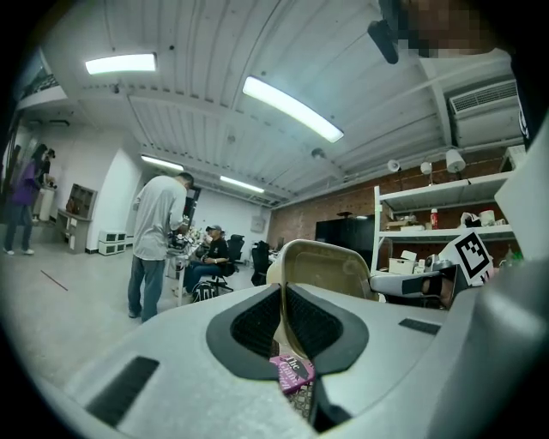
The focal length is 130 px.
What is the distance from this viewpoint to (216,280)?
7.170 feet

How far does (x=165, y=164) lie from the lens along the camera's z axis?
234.1 cm

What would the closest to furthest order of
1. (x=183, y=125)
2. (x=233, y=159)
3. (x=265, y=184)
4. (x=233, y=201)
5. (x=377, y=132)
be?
(x=377, y=132) < (x=183, y=125) < (x=233, y=159) < (x=265, y=184) < (x=233, y=201)

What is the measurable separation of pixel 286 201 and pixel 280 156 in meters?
2.12

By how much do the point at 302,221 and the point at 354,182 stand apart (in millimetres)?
1705

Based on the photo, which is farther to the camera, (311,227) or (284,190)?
(284,190)

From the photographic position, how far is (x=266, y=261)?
2.41m

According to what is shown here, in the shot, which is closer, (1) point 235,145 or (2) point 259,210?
(1) point 235,145

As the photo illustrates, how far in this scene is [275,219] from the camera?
494.6 centimetres

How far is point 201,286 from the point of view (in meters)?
1.45

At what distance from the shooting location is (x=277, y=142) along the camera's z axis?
6.172ft

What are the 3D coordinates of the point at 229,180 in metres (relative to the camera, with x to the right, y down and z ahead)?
(-1.299, -1.028, 3.182)

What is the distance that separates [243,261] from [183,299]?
3.38 metres

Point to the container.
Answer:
(324, 267)

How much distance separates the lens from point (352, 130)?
5.060 feet

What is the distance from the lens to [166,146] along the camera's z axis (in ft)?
7.75

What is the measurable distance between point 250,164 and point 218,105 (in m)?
1.62

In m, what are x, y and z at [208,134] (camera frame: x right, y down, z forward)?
(-1.370, -1.651, 2.046)
